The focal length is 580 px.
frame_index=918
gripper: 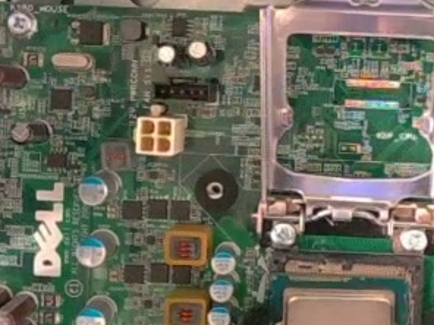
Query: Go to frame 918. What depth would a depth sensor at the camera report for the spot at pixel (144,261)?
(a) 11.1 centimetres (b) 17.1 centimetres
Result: b
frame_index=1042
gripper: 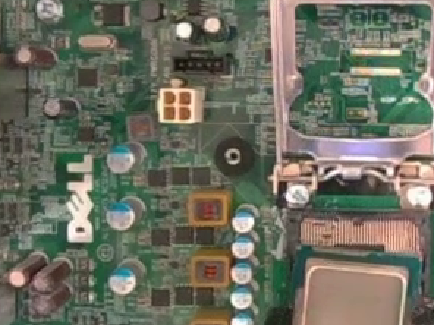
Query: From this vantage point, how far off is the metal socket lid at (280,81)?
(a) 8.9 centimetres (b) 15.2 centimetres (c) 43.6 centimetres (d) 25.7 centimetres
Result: b
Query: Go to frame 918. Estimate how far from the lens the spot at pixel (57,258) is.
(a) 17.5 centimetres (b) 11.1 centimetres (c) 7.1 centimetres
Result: a
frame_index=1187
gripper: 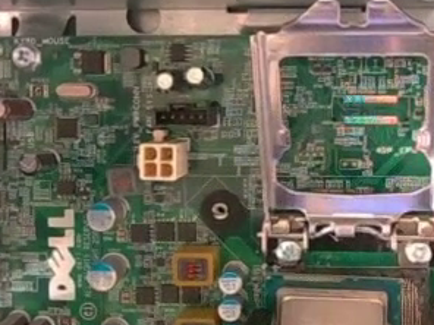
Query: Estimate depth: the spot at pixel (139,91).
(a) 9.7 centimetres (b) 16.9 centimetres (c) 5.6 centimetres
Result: b
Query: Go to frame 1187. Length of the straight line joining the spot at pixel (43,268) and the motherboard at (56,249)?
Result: 0.7 centimetres
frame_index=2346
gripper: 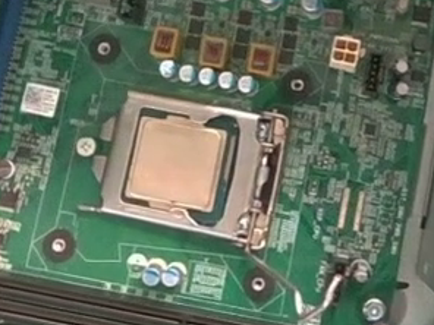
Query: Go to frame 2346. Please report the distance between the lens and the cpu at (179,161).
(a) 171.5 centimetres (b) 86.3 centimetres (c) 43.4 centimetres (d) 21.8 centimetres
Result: d
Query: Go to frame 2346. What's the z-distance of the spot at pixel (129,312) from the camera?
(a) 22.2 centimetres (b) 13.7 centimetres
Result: a
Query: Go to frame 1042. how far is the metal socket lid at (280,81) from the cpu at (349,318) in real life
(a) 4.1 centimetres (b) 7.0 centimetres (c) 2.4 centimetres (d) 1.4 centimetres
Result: b
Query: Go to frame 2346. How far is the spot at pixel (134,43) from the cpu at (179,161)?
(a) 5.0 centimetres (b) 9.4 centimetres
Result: a
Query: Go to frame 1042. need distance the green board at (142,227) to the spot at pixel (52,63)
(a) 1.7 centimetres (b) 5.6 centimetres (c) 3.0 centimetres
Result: b
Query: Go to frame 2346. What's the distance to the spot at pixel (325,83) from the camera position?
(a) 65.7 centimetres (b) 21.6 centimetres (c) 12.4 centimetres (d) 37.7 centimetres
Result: b
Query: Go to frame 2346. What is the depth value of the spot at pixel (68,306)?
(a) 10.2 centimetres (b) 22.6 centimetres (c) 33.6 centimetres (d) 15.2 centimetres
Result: b
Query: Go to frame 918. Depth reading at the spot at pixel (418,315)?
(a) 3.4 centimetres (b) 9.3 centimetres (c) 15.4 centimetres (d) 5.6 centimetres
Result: c
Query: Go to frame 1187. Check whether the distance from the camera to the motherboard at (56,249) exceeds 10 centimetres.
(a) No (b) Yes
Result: b
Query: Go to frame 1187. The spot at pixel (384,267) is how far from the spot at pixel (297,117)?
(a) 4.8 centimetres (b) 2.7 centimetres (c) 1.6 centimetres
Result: a
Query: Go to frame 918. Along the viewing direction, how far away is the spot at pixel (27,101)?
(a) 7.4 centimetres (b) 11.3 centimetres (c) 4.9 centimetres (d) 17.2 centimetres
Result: d
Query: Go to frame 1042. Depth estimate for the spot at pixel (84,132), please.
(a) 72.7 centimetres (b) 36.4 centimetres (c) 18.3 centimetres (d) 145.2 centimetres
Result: c
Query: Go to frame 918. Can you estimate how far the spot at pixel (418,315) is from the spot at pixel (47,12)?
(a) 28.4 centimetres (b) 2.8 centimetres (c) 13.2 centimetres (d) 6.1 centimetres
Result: c
